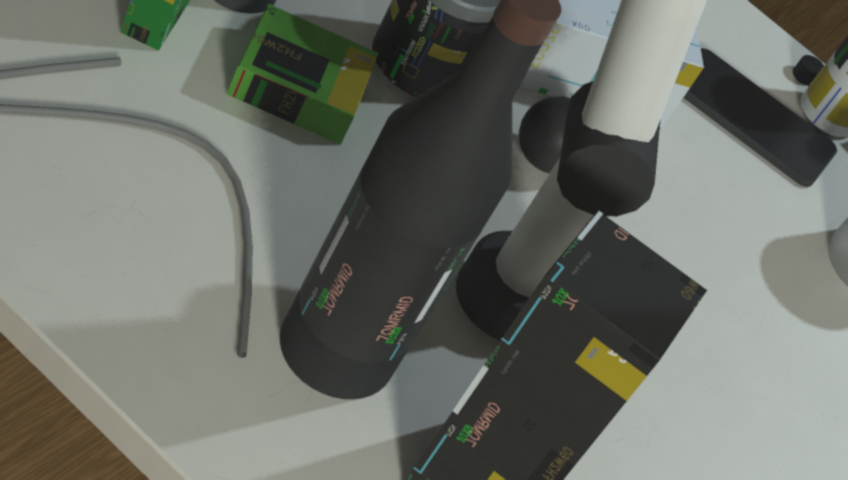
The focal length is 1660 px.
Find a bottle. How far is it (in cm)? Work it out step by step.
Position in the image: (413, 214)
Edge pixels: (367, 159), (487, 221)
Size in the image = √((487 - 367)² + (221 - 159)²) = 135 px
Physical size ≈ 7.4 cm
Depth = focal length × physical size / size in the image = 1660 × 7.4 / 135 = 91.0 cm
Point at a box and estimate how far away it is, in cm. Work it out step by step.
Position in the image: (303, 74)
Edge pixels: (246, 48), (360, 99)
Size in the image = √((360 - 246)² + (99 - 48)²) = 125 px
Physical size ≈ 8.5 cm
Depth = focal length × physical size / size in the image = 1660 × 8.5 / 125 = 112.9 cm
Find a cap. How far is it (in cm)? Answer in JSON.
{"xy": [807, 69], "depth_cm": 139.7}
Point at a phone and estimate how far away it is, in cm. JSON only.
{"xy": [760, 121], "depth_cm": 133.6}
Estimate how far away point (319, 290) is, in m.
0.966
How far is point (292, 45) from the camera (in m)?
1.154
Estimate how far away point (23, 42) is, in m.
1.102
